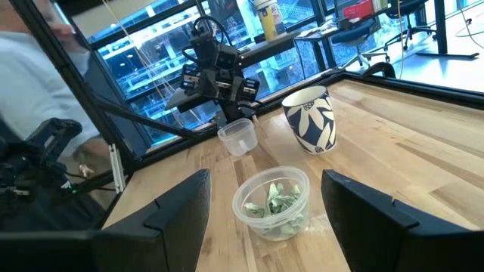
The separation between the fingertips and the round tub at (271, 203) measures 9.0 in.
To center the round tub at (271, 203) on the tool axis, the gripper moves 1.0 in right and 5.6 in down.
